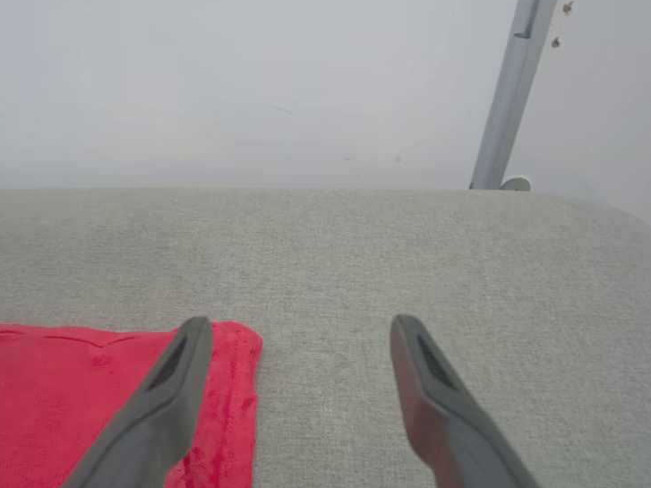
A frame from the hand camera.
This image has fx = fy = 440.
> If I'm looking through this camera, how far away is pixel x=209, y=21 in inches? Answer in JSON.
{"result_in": 19.2}
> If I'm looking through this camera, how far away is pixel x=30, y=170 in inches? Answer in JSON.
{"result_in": 22.8}
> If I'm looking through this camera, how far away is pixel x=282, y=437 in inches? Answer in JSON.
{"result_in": 8.8}
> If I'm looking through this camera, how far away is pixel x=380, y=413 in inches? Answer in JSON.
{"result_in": 9.3}
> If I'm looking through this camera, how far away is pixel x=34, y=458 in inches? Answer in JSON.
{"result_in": 7.9}
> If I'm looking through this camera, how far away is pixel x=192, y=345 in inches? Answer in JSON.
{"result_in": 3.7}
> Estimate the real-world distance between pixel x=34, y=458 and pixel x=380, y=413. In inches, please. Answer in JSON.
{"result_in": 6.9}
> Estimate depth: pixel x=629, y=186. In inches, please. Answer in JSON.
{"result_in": 28.6}
